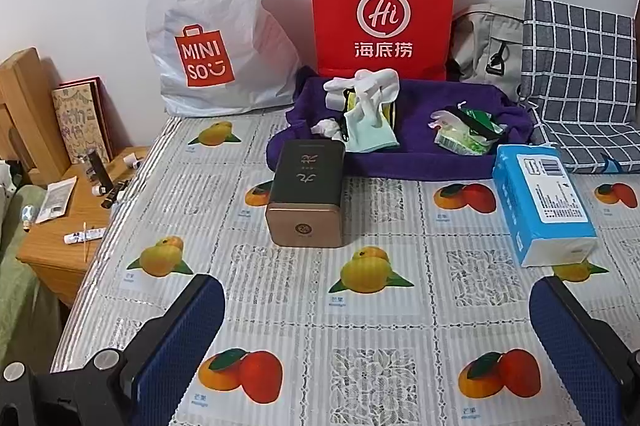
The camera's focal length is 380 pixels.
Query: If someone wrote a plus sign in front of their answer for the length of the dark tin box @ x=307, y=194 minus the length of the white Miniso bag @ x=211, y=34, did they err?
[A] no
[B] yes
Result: [B] yes
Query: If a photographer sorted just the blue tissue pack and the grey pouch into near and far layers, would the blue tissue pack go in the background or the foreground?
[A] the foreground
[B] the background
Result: [A] the foreground
